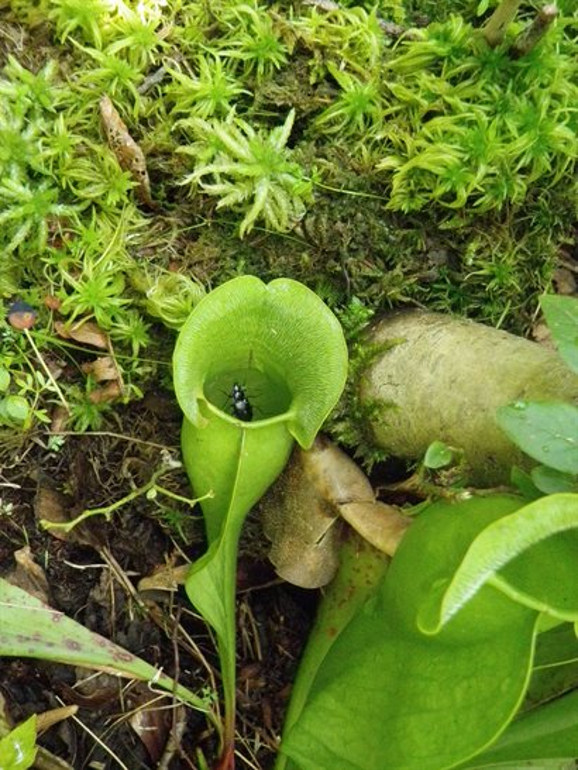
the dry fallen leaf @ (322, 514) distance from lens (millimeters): 384
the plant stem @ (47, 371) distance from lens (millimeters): 383
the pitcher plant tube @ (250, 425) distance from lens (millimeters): 347
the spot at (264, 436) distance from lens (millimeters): 354
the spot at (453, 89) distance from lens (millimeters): 387
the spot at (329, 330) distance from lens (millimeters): 355
